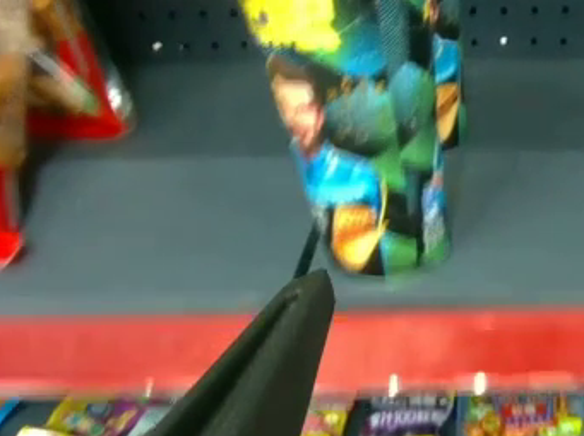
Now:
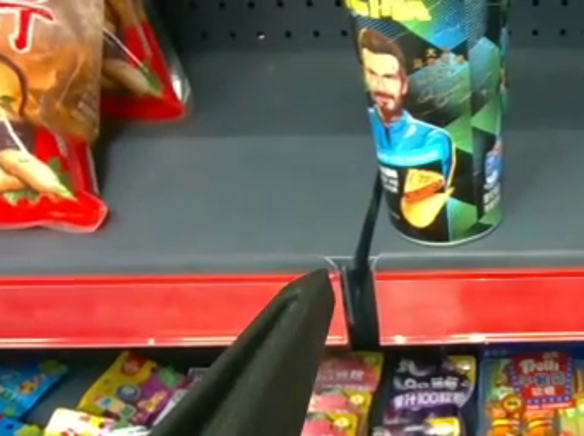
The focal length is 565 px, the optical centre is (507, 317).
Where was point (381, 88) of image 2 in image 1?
[296, 119]
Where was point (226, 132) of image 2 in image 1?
[167, 153]
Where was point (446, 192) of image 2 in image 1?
[378, 229]
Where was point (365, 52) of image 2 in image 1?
[277, 79]
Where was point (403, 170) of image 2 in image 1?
[330, 206]
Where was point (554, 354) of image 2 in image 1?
hidden
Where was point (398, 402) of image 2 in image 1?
[374, 420]
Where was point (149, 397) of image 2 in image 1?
[120, 415]
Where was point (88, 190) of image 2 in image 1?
[1, 223]
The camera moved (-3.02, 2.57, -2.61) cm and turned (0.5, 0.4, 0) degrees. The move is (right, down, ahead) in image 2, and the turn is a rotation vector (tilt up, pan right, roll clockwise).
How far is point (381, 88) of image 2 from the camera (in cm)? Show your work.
Match in image 1: (296, 119)
Lens distortion: small
Without the rotation = (296, 119) rotated by (-0.5, -0.4, 0) degrees = (292, 124)
Parallax in x = 292 - 381 = -89 px
Pixels from centre = 292 - 507 = -215 px
Depth = (focal length * move right - pixels from centre * move ahead) / parallax = (565 * (-3.02) - (-215) * (-2.61)) / (-89) = (-1706.3 - 561.15) / (-89) = -2267.45 / (-89) = 25.5 cm
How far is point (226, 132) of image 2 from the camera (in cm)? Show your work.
Match in image 1: (167, 153)
Lens distortion: small
Without the rotation = (167, 153) rotated by (-0.5, -0.4, 0) degrees = (162, 158)
Parallax in x = 162 - 226 = -64 px
Pixels from centre = 162 - 507 = -345 px
Depth = (focal length * move right - pixels from centre * move ahead) / parallax = (565 * (-3.02) - (-345) * (-2.61)) / (-64) = (-1706.3 - 900.45) / (-64) = -2606.75 / (-64) = 40.7 cm
